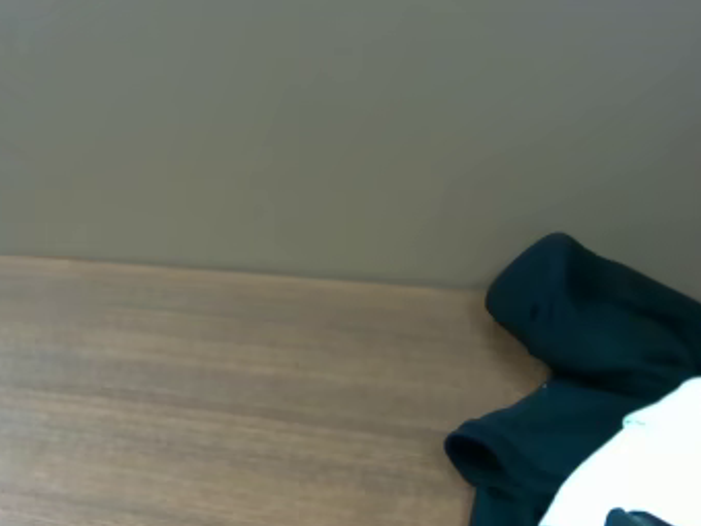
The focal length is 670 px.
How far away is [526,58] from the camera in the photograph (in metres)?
0.544

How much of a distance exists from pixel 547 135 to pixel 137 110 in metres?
0.357

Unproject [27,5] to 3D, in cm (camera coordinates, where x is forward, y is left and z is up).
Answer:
(57.3, 28.4, 22.7)

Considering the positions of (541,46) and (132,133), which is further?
(132,133)

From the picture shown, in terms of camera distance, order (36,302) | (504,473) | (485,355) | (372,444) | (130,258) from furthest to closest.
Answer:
1. (130,258)
2. (36,302)
3. (485,355)
4. (372,444)
5. (504,473)

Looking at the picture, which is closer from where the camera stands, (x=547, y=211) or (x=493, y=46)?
(x=493, y=46)

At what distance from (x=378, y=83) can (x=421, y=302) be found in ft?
0.624

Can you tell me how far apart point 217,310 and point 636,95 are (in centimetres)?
37.9

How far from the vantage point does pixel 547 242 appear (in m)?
0.557

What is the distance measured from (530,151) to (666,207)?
12.2cm

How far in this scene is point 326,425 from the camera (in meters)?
0.428

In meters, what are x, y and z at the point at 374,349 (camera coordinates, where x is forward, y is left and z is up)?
(0.522, -0.017, -0.068)

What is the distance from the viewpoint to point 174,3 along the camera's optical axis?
21.93 inches

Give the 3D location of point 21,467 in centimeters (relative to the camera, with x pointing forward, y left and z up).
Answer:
(37.6, 19.6, -12.1)

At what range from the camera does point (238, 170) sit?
61.2 centimetres

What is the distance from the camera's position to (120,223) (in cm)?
64.9

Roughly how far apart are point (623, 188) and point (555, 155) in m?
0.063

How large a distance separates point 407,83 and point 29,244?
16.38 inches

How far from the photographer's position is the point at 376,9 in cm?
54.2

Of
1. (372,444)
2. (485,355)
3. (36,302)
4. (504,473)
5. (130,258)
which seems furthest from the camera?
(130,258)

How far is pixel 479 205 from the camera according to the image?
0.598 meters

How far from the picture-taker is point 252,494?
36.6 cm

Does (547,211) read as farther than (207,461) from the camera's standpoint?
Yes
